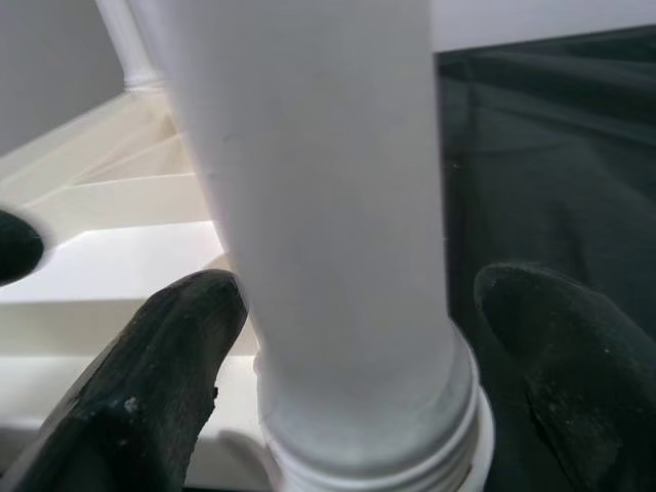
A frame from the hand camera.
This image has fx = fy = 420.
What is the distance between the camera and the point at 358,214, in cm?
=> Around 6.6cm.
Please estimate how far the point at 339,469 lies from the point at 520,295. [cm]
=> Around 5.0cm.
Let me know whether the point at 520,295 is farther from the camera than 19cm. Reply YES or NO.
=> NO.
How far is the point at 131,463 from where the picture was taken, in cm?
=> Around 5.6cm.
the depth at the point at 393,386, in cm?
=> Around 8.2cm.
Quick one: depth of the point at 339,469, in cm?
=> Around 8.4cm.
